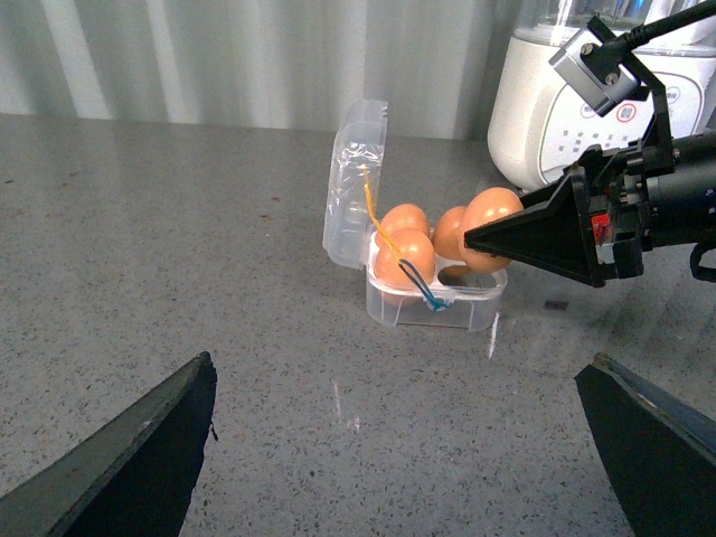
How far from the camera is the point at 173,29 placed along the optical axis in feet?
2.233

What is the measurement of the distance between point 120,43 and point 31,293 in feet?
1.757

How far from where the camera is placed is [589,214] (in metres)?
0.232

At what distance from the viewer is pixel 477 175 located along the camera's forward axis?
24.47 inches

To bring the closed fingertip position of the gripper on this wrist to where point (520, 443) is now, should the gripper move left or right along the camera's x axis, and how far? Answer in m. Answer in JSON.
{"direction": "right", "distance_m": 0.081}

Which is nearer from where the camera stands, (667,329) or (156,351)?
(156,351)

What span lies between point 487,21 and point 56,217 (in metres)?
0.621

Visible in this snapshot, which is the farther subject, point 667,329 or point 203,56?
point 203,56

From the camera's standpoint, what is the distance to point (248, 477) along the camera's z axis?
219 mm

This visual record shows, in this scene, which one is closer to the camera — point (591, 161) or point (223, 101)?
point (591, 161)

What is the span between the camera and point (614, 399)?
0.290ft

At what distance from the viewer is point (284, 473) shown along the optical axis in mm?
222

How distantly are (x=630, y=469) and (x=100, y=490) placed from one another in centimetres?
9.2

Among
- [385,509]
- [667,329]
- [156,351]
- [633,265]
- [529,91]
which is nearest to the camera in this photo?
[385,509]

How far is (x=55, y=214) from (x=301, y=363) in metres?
0.341

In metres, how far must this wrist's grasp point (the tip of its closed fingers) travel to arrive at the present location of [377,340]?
0.211

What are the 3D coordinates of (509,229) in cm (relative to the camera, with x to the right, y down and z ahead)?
(9.3, -2.8, 27.1)

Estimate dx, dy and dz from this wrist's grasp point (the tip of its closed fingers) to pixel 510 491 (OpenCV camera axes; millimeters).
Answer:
(67, 86, 118)

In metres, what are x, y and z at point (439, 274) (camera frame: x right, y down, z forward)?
(0.059, -0.001, 0.323)

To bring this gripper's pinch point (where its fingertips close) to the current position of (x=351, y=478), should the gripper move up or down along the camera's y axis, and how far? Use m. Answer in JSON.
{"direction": "down", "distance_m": 0.080}

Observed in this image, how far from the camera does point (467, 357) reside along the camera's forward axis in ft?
0.988

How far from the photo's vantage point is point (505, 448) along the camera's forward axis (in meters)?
0.241

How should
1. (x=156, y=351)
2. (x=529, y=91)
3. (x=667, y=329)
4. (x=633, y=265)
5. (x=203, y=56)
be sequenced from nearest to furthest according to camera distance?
(x=633, y=265) < (x=156, y=351) < (x=667, y=329) < (x=529, y=91) < (x=203, y=56)

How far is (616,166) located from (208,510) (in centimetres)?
26.7

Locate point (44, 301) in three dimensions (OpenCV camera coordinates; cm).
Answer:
(-23.4, 2.0, 33.1)

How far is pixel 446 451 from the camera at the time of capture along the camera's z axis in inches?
9.35

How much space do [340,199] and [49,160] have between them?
50.3cm
